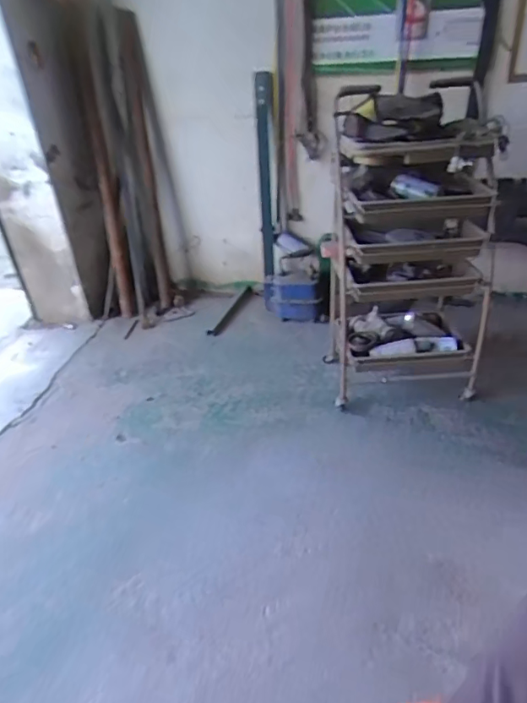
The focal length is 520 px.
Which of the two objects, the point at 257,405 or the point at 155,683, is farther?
the point at 257,405

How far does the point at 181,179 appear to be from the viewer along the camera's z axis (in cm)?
211.1

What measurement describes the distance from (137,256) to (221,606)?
145.0 cm

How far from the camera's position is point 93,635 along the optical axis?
1.05 m

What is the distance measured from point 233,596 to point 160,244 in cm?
151.1

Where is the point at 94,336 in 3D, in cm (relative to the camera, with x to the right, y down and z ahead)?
(-66.7, -5.8, 203.6)

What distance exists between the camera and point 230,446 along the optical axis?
1516mm

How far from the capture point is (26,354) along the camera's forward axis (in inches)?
77.59

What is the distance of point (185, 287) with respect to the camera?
2333 mm

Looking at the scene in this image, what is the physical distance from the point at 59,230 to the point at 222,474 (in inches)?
44.74

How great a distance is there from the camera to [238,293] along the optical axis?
2.27m

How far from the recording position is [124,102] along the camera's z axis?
1965mm

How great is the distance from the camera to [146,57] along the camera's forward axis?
75.70 inches

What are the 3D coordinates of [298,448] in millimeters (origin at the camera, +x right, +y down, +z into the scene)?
(100, 277, 1478)

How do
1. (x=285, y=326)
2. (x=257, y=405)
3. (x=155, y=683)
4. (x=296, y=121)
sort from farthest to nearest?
(x=285, y=326), (x=296, y=121), (x=257, y=405), (x=155, y=683)

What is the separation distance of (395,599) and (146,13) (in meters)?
1.94

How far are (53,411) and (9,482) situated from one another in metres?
0.31

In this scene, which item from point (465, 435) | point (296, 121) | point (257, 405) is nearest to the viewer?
point (465, 435)

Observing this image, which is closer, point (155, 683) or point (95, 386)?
point (155, 683)

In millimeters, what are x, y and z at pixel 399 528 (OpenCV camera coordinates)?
(325, 424, 1237)

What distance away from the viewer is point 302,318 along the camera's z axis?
78.55 inches

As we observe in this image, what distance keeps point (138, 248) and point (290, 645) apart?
159.1 centimetres

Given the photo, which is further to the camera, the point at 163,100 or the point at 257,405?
the point at 163,100
